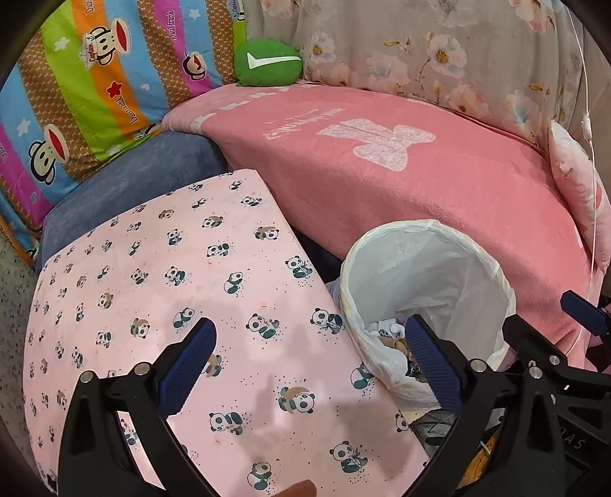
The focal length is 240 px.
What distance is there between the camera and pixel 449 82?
592 mm

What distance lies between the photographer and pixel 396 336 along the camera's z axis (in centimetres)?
40.7

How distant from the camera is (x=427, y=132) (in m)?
0.504

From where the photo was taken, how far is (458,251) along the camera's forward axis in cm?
31.4

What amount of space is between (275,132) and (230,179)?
0.157m

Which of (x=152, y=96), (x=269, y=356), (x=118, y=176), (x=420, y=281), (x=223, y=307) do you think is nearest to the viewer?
(x=269, y=356)

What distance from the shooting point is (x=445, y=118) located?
605 mm

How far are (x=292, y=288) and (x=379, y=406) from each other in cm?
16.4

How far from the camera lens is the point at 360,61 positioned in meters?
0.757

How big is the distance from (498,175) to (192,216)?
63.5cm

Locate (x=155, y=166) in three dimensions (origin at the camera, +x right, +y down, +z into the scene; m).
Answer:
(-0.478, -0.258, 0.574)

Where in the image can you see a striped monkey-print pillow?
(88, 77)

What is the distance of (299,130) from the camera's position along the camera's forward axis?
489mm

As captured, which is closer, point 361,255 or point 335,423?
point 335,423

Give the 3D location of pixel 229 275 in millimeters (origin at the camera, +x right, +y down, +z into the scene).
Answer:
(-105, 32, 290)

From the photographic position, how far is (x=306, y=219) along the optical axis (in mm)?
541

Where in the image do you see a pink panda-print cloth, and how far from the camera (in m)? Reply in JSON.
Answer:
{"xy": [160, 291], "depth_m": 0.272}

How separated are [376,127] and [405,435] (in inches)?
23.37
